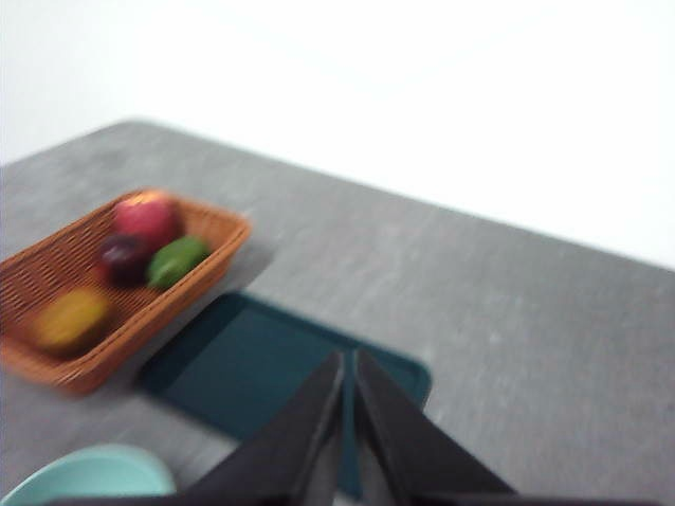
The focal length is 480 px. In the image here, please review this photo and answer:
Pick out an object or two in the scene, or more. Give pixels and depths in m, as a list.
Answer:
- dull-orange fruit [69,320]: 0.467 m

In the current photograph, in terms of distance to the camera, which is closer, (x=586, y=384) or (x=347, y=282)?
(x=586, y=384)

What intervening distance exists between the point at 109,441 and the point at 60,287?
0.730ft

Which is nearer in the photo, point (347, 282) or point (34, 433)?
point (34, 433)

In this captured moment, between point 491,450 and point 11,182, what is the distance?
794mm

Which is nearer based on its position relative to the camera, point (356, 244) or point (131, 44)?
point (356, 244)

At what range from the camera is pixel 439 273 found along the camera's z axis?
659mm

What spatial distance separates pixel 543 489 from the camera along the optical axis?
415 millimetres

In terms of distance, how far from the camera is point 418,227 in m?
0.75

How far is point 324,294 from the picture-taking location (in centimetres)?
60.4

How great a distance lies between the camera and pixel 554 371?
52.7 cm

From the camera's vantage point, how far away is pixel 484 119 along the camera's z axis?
2.357 ft

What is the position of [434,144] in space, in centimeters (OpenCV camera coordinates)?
(15.8, -17.8, 77.7)

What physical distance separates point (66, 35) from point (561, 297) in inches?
40.39

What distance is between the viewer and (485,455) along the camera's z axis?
43.7 cm

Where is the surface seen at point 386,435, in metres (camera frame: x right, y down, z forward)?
(0.008, 0.031, 0.081)

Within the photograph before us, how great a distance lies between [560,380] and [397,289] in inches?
8.48

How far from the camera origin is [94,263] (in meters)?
0.60
